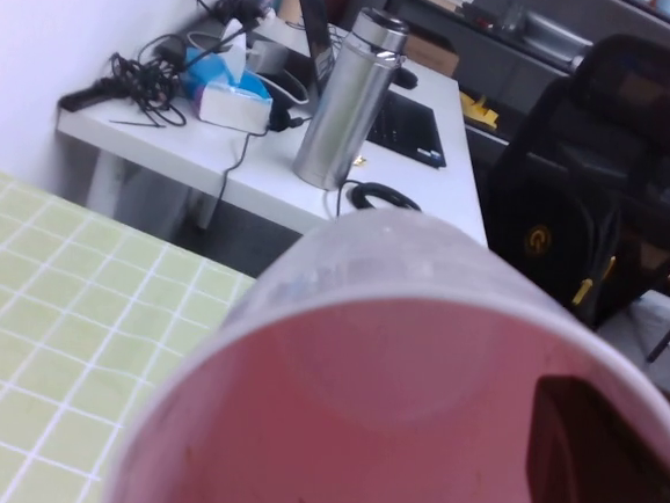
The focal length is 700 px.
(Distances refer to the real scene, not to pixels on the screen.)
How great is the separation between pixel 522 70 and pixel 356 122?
179.1 centimetres

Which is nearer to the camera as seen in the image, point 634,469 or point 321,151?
point 634,469

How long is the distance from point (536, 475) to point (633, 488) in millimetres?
36

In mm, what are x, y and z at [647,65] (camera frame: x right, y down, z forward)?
(667, -398, 1530)

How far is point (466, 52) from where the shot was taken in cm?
250.8

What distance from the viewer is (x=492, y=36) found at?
96.91 inches

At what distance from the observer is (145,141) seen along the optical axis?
82.6cm

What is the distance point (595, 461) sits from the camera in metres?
0.088

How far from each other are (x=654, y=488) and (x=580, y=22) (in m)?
2.650

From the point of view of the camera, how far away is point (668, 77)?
151.8cm

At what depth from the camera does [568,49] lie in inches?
96.30

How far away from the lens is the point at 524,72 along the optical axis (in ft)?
8.179

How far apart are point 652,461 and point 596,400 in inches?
0.60

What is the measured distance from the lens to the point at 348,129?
88.5 cm

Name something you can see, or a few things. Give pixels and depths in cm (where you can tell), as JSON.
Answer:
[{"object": "cup", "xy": [415, 405]}, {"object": "tissue box", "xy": [231, 93]}, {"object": "white desk", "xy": [300, 186]}, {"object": "laptop", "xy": [398, 121]}, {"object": "black office chair", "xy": [635, 92]}, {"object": "steel flask", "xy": [346, 96], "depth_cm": 86.8}]

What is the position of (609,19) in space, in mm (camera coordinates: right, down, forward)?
(934, -794, 2439)
